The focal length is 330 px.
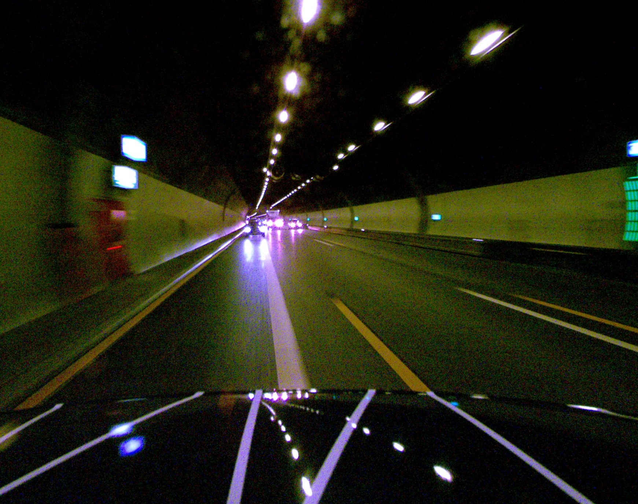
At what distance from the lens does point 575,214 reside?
15795 mm

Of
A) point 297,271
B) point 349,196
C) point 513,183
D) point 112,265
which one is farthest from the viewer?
point 349,196

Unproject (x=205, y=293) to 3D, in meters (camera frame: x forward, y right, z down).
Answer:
(7.48, -2.68, 0.98)

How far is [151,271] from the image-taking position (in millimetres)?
9851

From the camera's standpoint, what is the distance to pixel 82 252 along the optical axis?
6188mm

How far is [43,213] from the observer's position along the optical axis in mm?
4989

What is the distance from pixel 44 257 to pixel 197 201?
46.3 feet

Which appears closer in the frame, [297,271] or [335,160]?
[297,271]

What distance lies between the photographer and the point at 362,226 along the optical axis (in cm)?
4279

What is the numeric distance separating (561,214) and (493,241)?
166 inches

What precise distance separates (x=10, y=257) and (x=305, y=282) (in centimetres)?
678

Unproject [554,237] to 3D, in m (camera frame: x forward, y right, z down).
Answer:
(16.81, 10.00, -0.75)

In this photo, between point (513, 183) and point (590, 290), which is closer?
point (590, 290)

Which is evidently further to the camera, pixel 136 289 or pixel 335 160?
pixel 335 160

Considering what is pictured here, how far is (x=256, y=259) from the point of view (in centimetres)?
1405

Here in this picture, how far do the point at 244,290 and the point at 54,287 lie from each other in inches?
155

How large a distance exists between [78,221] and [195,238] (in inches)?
469

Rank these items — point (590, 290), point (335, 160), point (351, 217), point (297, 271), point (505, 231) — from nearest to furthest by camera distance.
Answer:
1. point (590, 290)
2. point (297, 271)
3. point (505, 231)
4. point (335, 160)
5. point (351, 217)

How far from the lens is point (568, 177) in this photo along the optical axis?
15490 millimetres

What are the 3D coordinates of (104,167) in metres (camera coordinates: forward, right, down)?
(6.91, -5.03, -1.94)

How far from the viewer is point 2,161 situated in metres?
3.98

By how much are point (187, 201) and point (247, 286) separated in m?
9.66

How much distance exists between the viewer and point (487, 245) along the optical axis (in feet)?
68.1
